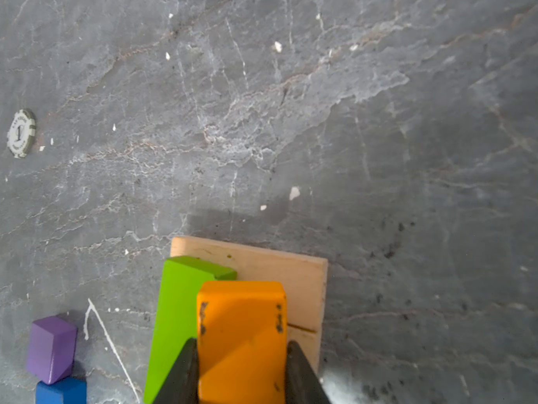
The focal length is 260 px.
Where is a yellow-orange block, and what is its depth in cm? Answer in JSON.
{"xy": [241, 308], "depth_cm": 8.2}
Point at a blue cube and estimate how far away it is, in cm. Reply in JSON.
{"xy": [61, 398], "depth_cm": 16.0}
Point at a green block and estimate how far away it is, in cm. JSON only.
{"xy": [186, 273], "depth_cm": 10.9}
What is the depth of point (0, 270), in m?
0.231
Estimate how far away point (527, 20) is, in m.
0.091
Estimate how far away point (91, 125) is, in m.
0.190
